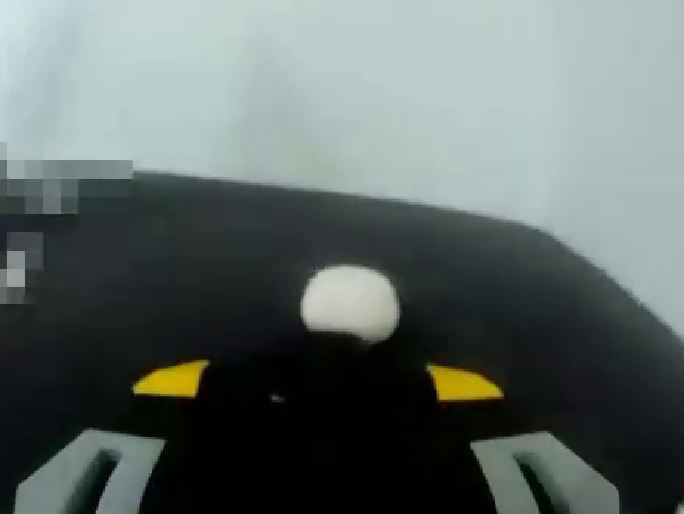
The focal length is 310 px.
The picture puts the point at (110, 157) at a depth of 0.578 meters.
The z-distance from the camera to the point at (402, 234) is 0.357 meters.
Given the point at (237, 136) and the point at (559, 285), the farther one from the lens is the point at (237, 136).
Checking the point at (126, 265) against the point at (138, 87), the farther from the camera turns out to be the point at (138, 87).
